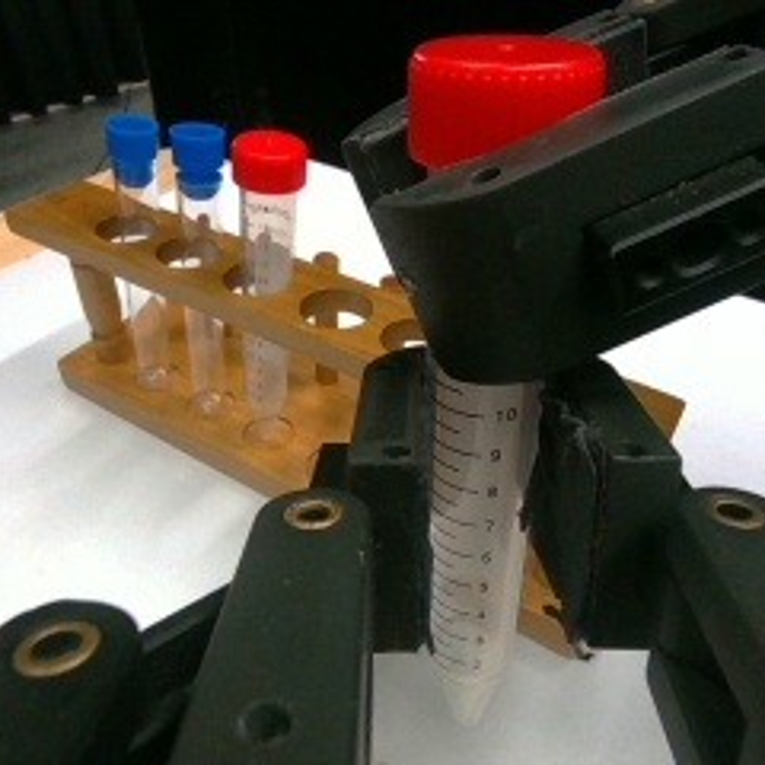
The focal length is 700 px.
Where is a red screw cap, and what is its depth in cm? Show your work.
Location: (269, 154)
Edges: (231, 162), (304, 162)
Apparent size = 304 - 231 = 73 px
True size ≈ 2.0 cm
Distance = focal length · true size / apparent size = 700 · 2.0 / 73 = 19.2 cm
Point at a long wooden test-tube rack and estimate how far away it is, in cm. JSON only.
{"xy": [339, 333], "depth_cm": 20.4}
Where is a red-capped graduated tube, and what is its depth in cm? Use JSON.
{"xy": [495, 84], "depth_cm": 5.9}
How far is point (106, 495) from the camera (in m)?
0.26
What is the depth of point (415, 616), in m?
0.08
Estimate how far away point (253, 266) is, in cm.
21.2
